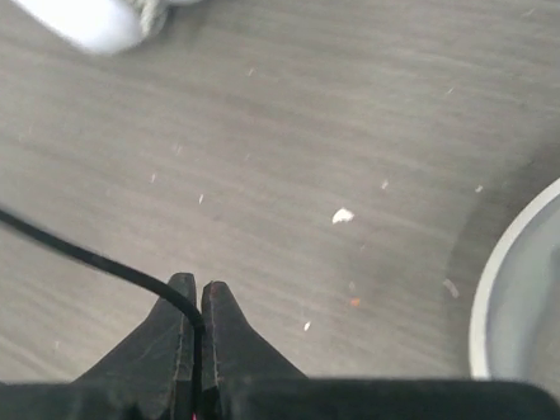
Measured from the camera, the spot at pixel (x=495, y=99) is 28.4 centimeters away.
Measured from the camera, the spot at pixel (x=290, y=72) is 31.1 centimeters away.
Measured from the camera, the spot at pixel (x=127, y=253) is 33.6 centimeters away.
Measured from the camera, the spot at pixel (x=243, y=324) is 10.8 centimeters away.
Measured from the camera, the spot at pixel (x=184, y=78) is 32.9 centimeters away.
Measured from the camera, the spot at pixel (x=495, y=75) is 28.4 centimeters away.
